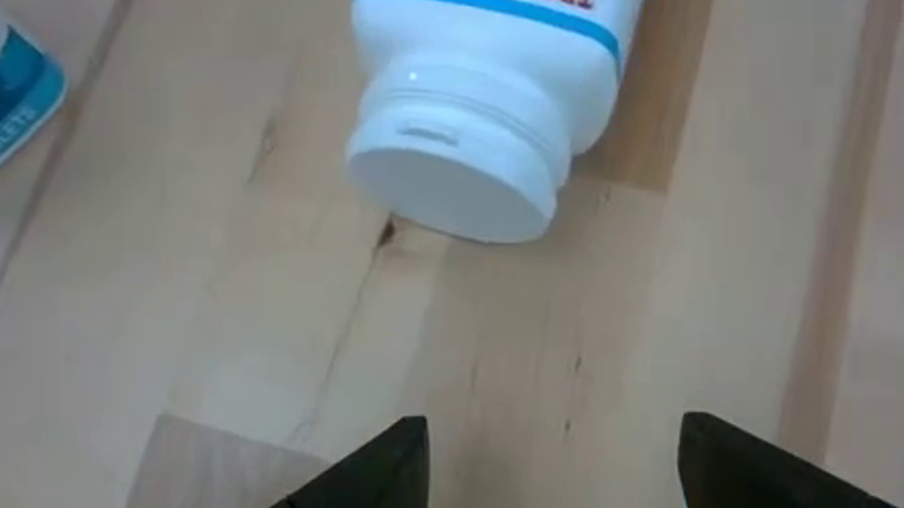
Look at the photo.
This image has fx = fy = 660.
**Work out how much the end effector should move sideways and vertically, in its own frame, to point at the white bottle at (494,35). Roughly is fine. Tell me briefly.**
You'd move 1 centimeter left and 6 centimeters up.

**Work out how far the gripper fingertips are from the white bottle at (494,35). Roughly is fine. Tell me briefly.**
It measures 7 centimeters.

